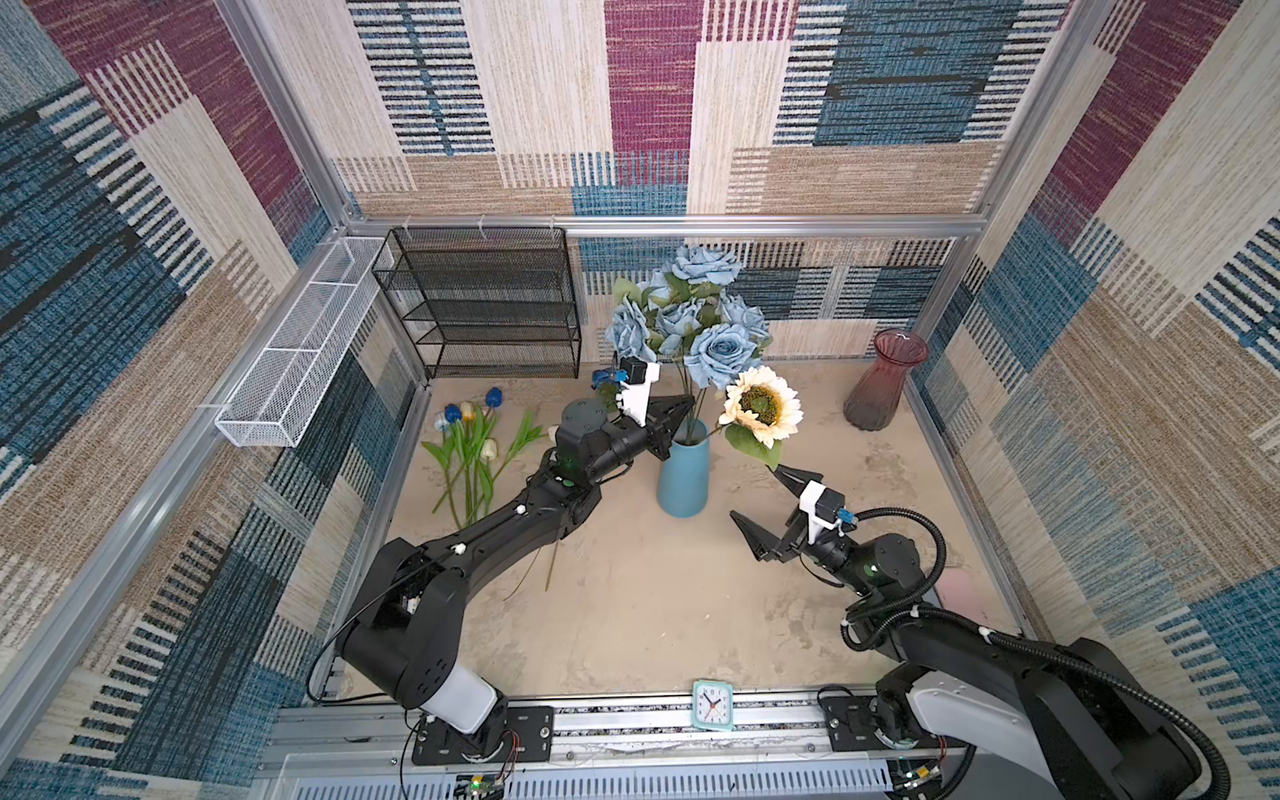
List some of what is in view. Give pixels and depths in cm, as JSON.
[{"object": "aluminium front rail", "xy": [773, 751], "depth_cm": 73.7}, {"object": "small teal alarm clock", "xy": [711, 701], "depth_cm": 75.7}, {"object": "red ribbed glass vase", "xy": [873, 405], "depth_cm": 106.9}, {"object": "black wire shelf rack", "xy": [473, 303], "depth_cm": 112.1}]
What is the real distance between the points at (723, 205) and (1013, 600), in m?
0.91
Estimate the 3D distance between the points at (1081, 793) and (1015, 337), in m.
0.74
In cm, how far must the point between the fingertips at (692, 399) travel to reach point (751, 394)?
16.6
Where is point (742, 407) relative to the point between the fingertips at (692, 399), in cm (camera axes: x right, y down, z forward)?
4.6, 1.4, -16.2
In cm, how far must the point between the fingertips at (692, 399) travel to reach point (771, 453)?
18.1
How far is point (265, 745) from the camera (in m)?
0.74
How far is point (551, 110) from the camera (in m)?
0.82
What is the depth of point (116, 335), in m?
0.54
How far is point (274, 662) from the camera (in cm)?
76.2
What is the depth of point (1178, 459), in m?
0.64
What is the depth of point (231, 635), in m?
0.69
